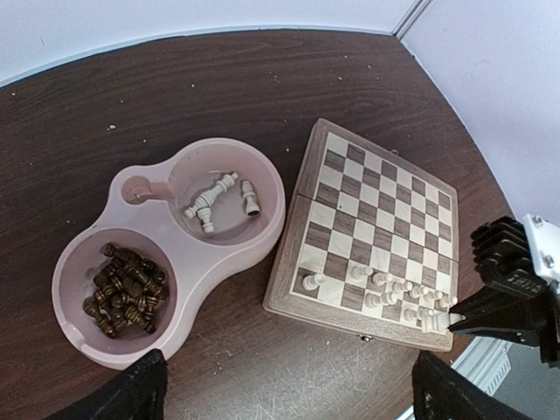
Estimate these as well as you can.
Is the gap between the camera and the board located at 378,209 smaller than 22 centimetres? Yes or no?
No.
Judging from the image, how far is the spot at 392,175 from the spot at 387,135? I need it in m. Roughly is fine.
0.11 metres.
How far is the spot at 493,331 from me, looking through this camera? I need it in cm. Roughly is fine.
18 centimetres.
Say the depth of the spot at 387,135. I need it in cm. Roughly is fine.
50 centimetres.
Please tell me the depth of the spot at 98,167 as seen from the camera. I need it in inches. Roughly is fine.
13 inches.
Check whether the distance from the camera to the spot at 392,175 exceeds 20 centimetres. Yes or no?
Yes.
